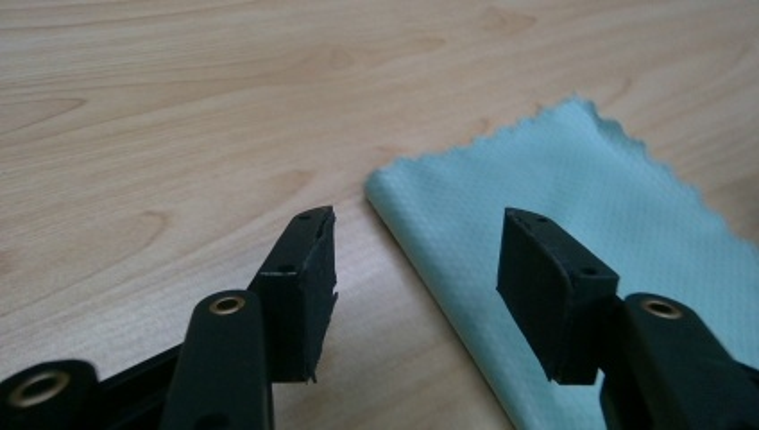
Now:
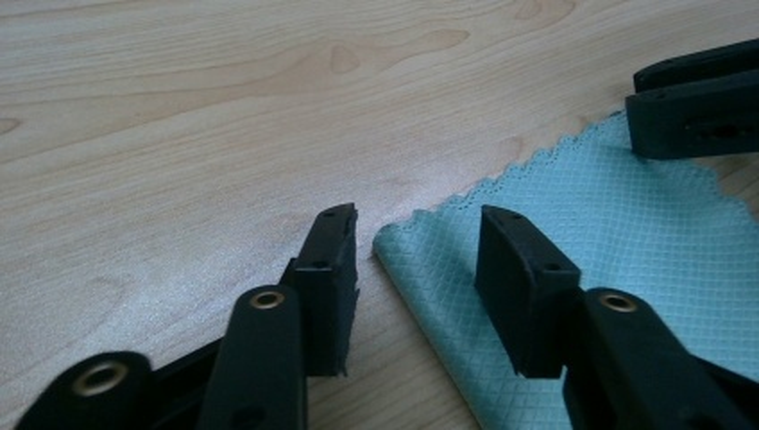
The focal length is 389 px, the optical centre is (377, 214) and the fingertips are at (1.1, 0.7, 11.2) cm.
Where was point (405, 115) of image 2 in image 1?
[391, 101]
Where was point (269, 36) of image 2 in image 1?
[280, 41]
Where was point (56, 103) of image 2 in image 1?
[112, 87]
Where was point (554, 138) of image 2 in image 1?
[513, 119]
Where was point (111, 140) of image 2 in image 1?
[155, 115]
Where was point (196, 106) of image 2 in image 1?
[221, 91]
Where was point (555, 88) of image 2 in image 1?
[517, 82]
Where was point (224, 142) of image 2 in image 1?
[245, 117]
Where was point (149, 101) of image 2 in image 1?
[184, 87]
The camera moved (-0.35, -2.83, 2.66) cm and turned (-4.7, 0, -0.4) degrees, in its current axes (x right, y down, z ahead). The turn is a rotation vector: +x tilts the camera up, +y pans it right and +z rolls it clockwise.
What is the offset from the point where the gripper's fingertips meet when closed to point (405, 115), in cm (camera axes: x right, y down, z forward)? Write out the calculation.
Match in image 1: (391, 101)
Lens distortion: small
Corrected for the turn = (391, 101) rotated by (4.7, 0, 0.4) degrees = (392, 66)
Parallax in y = 66 − 115 = -49 px
Pixels from centre = 66 − 214 = -148 px
Depth = (focal length × move down − pixels from centre × move ahead) / parallax = (389 × (-2.83) − (-148) × 2.66) / (-49) = (-1100.87 − (-393.68)) / (-49) = -707.19 / (-49) = 14.4 cm
Right of the camera = (x − centre x) × depth / focal length = (405 − 377) × 14.4 / 389 = 1.0 cm
Down from the camera = (y − centre y) × depth / focal length = (115 − 214) × 14.4 / 389 = -3.7 cm
From the fingertips = (right, down, depth) − fingertips = (1.0, -3.7, 14.4) − (1.1, 0.7, 11.2) = (-0.1, -4.4, 3.2) cm
Between the fingers? no
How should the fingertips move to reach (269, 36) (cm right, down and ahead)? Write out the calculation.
Match in image 1: (280, 41)
Lens distortion: small
Corrected for the turn = (280, 41) rotated by (4.7, 0, 0.4) degrees = (277, 1)
Parallax in y = 1 − 36 = -35 px
Pixels from centre = 1 − 214 = -213 px
Depth = (focal length × move down − pixels from centre × move ahead) / parallax = (389 × (-2.83) − (-213) × 2.66) / (-35) = (-1100.87 − (-566.58)) / (-35) = -534.29 / (-35) = 15.3 cm
Right of the camera = (x − centre x) × depth / focal length = (269 − 377) × 15.3 / 389 = -4.2 cm
Down from the camera = (y − centre y) × depth / focal length = (36 − 214) × 15.3 / 389 = -7.0 cm
From the fingertips = (right, down, depth) − fingertips = (-4.2, -7.0, 15.3) − (1.1, 0.7, 11.2) = (-5.3, -7.7, 4.1) cm
Between the fingers? no
